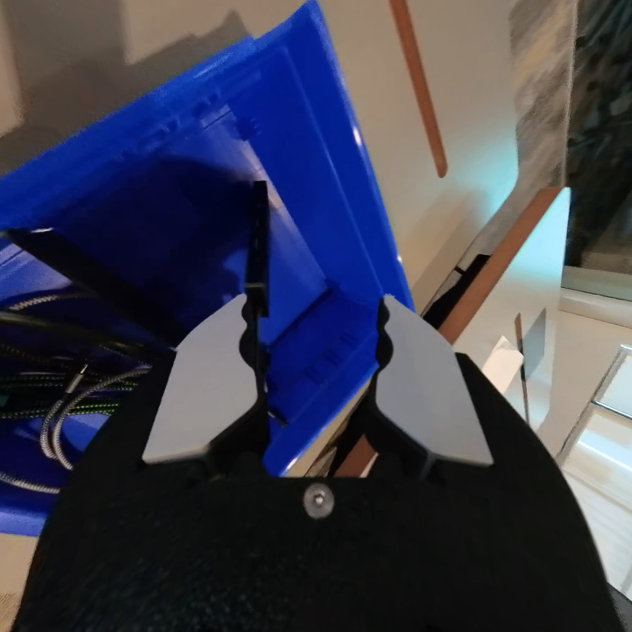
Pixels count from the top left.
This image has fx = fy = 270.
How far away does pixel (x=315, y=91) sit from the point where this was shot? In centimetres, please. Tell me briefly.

The camera sees pixel (x=315, y=91) at a depth of 13.6 centimetres.

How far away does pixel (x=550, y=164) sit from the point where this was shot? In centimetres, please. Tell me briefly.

The camera sees pixel (x=550, y=164) at a depth of 208.2 centimetres.

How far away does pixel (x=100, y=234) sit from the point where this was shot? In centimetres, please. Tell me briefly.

The camera sees pixel (x=100, y=234) at a depth of 17.1 centimetres.

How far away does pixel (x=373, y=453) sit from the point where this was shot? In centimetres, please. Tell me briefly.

The camera sees pixel (x=373, y=453) at a depth of 35.7 centimetres.

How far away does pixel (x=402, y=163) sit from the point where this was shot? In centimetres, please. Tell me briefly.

The camera sees pixel (x=402, y=163) at a depth of 30.1 centimetres.

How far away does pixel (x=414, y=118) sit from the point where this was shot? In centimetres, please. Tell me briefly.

The camera sees pixel (x=414, y=118) at a depth of 28.9 centimetres.

